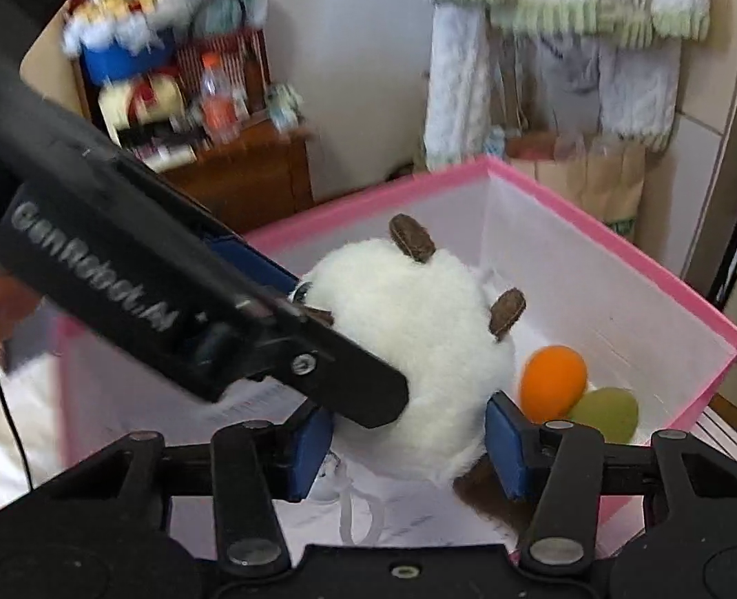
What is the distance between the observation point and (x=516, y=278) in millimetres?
344

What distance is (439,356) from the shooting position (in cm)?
13.6

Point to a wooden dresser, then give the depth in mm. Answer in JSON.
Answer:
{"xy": [245, 169], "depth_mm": 999}

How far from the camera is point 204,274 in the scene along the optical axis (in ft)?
0.30

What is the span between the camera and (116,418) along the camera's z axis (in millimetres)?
272

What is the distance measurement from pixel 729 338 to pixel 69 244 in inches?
10.10

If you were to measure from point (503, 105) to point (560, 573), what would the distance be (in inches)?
56.75

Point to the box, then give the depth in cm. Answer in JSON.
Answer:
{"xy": [594, 287], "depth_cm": 27.9}

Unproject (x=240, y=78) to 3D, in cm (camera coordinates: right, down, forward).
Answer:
(-27.2, -45.8, 98.0)

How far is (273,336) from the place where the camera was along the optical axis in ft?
0.36

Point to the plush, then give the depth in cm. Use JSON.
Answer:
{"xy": [431, 362], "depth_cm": 13.6}

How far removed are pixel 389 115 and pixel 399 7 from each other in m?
0.33

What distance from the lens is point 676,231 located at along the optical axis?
3.569 ft

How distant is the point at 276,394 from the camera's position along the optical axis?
0.33m

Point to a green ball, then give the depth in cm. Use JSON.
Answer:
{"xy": [607, 413], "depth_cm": 25.6}

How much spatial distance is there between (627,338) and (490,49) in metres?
0.71

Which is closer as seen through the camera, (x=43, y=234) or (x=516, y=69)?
(x=43, y=234)

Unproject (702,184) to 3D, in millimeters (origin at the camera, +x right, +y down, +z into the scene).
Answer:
(756, -261, 970)

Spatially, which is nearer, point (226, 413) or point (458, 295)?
point (458, 295)

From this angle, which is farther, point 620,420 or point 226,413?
point 226,413

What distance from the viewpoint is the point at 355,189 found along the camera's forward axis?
62.05 inches
